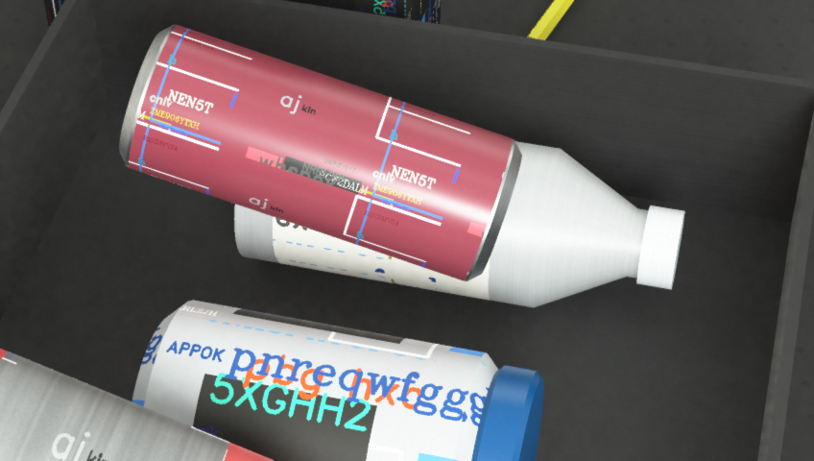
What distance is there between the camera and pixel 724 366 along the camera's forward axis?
0.728 meters

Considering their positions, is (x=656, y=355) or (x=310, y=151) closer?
(x=310, y=151)

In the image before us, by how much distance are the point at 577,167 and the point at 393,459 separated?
160mm

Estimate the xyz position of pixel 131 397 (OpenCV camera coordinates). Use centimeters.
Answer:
(-10.3, 6.2, 71.8)

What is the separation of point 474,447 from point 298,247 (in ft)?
0.470

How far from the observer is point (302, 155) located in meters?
0.655

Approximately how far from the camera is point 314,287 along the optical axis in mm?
756

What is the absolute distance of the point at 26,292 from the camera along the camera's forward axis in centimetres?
75.5

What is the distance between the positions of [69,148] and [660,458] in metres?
0.273

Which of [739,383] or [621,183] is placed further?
[621,183]

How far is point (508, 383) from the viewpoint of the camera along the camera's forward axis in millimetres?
631

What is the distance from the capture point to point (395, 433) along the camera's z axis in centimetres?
61.8

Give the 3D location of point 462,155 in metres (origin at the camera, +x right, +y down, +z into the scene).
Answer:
(0.019, -0.026, 0.660)

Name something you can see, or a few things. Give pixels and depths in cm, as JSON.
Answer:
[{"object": "can", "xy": [319, 153], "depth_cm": 65.4}]

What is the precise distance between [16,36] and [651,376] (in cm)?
33.5

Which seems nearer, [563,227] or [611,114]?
[563,227]

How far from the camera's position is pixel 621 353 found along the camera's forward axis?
732 mm

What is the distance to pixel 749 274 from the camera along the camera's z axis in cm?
76.1
